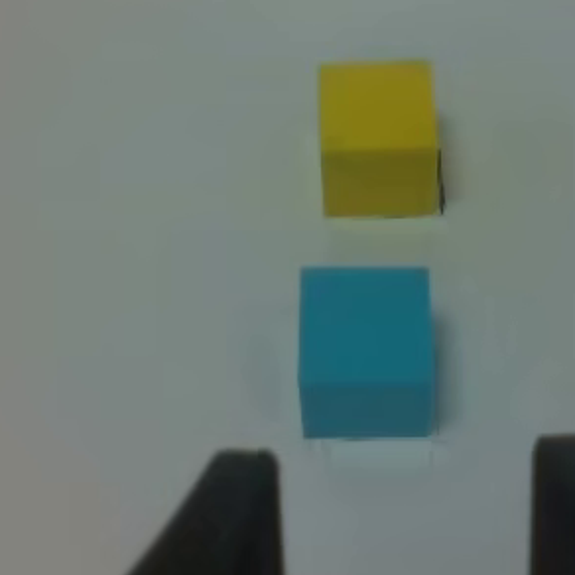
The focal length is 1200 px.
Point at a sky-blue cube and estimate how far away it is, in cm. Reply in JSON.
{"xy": [367, 349], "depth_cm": 36.4}
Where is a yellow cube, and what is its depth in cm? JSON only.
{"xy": [377, 134], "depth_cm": 41.3}
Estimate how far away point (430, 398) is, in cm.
36.8
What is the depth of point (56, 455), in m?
0.386
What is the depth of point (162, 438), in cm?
39.0
